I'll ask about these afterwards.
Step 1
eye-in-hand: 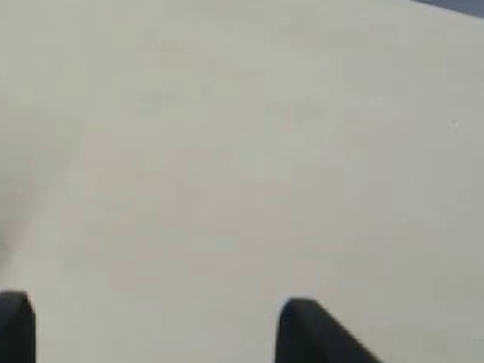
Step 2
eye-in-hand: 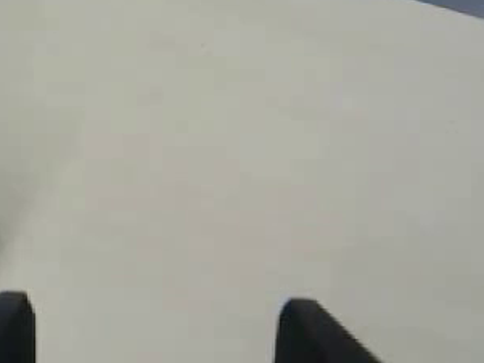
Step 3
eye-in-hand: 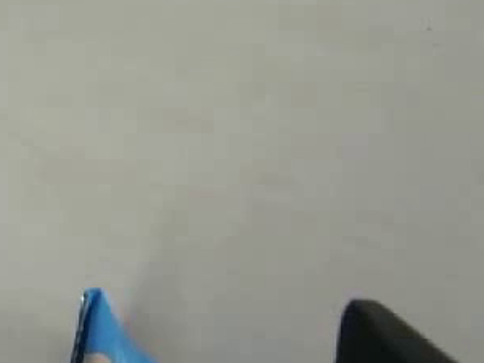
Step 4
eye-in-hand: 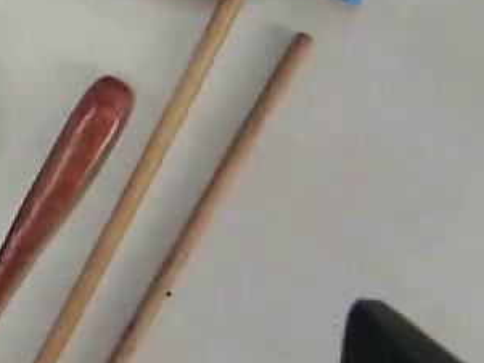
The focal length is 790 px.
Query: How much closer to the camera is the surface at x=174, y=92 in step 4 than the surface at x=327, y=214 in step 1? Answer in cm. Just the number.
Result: 16.2
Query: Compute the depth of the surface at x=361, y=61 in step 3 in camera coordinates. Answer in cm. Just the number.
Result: 25.7
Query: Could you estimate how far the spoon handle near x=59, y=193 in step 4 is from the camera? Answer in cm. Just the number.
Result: 24.6
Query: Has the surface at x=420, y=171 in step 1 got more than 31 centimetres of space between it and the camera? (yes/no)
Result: Yes.
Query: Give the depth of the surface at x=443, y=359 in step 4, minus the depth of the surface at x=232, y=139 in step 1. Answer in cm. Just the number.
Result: -32.9
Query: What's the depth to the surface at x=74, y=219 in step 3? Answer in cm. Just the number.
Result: 23.3
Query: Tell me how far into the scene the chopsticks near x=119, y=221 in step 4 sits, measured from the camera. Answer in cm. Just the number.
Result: 26.0
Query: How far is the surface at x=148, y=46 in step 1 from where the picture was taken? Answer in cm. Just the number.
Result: 45.7
